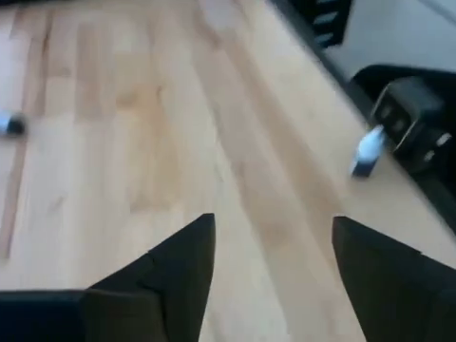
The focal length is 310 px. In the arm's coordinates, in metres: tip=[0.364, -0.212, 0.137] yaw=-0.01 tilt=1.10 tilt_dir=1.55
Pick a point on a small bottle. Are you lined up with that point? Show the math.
Small bottle: pixel (370, 150)
Going straight down, the gripper lands at: (260, 328)
Gap right in the picture: about 0.086 m
Gap up in the picture: about 0.113 m
Picture right, in the arm's axes = (cos(yaw), sin(yaw)) = (cos(-0.01), sin(-0.01)) = (1.000, -0.010)
Picture up, in the arm's axes = (-sin(yaw), cos(yaw)) = (0.010, 1.000)
Move = gap right * picture right + gap up * picture up = 0.086 * (1.000, -0.010) + 0.113 * (0.010, 1.000) = (0.087, 0.112) m
New position = tip + move = (0.364, -0.212) + (0.087, 0.112) = (0.451, -0.100) m
Length of the move = sqrt(0.087^2 + 0.112^2) = 0.142 m
Lined up (within 0.02 m)? 0.142 >= 0.02, so no
